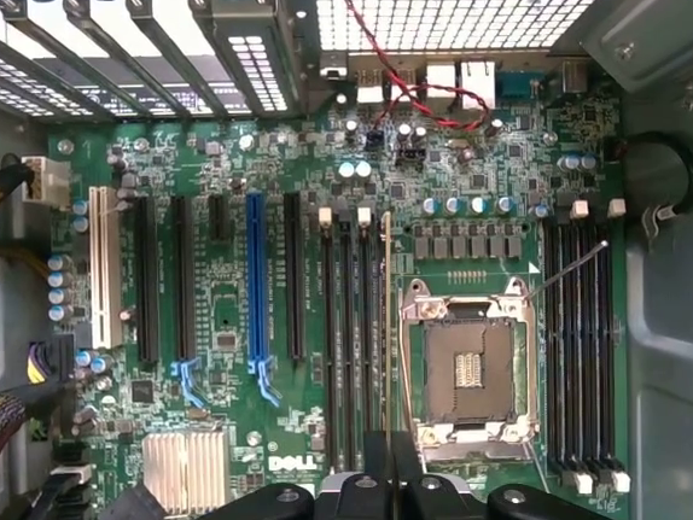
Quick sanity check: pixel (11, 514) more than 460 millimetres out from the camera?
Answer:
No.
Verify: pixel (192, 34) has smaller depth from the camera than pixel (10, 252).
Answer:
Yes.
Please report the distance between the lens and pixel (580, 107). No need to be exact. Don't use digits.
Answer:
Two hundred seventy millimetres.
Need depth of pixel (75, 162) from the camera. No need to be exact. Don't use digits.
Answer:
Two hundred sixty-eight millimetres.
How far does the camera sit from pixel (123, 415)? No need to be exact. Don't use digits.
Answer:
Two hundred sixty-six millimetres.
